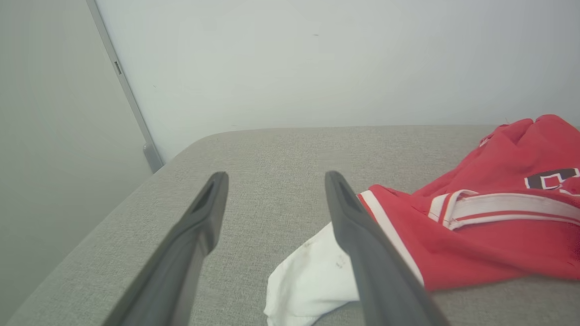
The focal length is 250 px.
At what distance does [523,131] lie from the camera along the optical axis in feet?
1.043

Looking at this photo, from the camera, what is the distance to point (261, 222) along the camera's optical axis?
28.6 centimetres

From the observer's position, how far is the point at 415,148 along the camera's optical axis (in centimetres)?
37.8

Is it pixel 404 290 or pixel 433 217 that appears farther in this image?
pixel 433 217

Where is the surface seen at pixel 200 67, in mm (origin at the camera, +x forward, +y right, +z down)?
(710, -264, -282)

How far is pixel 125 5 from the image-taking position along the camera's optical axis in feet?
2.141

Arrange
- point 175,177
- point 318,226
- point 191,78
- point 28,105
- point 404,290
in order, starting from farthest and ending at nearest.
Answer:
point 191,78
point 28,105
point 175,177
point 318,226
point 404,290

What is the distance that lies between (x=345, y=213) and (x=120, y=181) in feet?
3.001

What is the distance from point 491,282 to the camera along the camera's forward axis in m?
0.196

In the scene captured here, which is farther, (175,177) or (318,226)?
(175,177)

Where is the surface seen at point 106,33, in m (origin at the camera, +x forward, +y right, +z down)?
(0.695, -0.548, -0.387)

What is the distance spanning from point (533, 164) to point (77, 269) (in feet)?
1.794

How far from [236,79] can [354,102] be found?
344 mm

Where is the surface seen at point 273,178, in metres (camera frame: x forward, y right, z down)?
(0.358, -0.025, 0.023)

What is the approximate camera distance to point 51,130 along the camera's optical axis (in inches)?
22.64

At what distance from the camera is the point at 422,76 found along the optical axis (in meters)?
0.594

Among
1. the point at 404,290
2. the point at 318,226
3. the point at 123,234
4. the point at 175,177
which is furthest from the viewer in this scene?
the point at 175,177

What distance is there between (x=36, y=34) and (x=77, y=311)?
0.663 m

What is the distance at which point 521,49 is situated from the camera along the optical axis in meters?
0.518

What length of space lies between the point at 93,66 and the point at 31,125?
0.239m

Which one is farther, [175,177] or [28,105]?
[28,105]

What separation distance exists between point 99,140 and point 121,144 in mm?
80

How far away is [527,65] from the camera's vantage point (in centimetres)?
53.1
